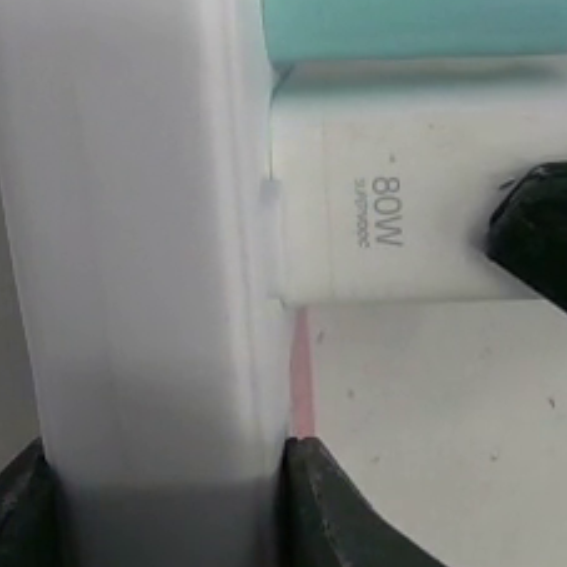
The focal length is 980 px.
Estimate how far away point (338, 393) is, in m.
0.240
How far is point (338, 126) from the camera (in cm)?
12.7
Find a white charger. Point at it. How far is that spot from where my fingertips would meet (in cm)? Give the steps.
Where the fingertips would meet: at (182, 449), depth ≈ 14.8 cm
White charger: at (395, 156), depth ≈ 12.8 cm
Forward = object depth - fingertip depth = 12.8 - 14.8 = -2.0 cm
Right of the fingertips ≈ 2.9 cm
Down from the fingertips ≈ -4.2 cm
Distance = √(forward² + right² + down²) = √((-2.0)² + 2.9² + (-4.2)²) = 5.5 cm
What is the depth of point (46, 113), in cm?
10.9
